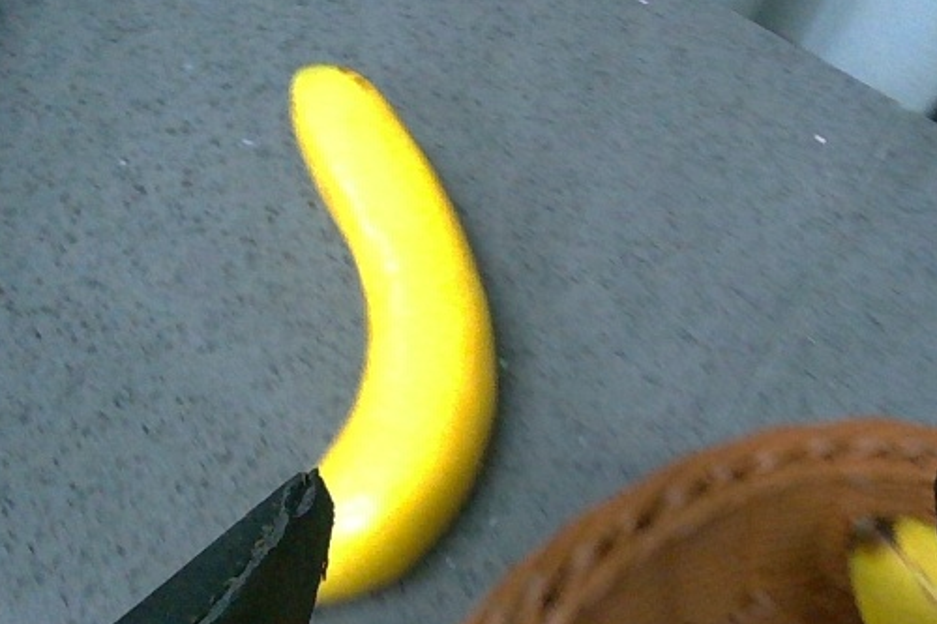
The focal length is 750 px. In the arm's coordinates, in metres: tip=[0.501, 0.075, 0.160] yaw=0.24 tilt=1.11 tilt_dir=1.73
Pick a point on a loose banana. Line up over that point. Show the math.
Loose banana: pixel (409, 336)
Where the gripper would land: (533, 602)
Error right in the picture ≈ -0.033 m
Error up in the picture ≈ 0.077 m
Picture right, in the arm's axes = (cos(yaw), sin(yaw)) = (cos(0.24), sin(0.24)) = (0.971, 0.238)
Picture up, in the arm's axes = (-sin(yaw), cos(yaw)) = (-0.238, 0.971)
Move = error right × picture right + error up × picture up = -0.033 × (0.971, 0.238) + 0.077 × (-0.238, 0.971) = (-0.050, 0.067) m
Goal = tip + move = (0.501, 0.075) + (-0.050, 0.067) = (0.451, 0.142) m
Distance to move = √((-0.050)² + 0.067²) = 0.084 m
Lined up before moving (within 0.02 m)? 0.084 ≥ 0.02, so no
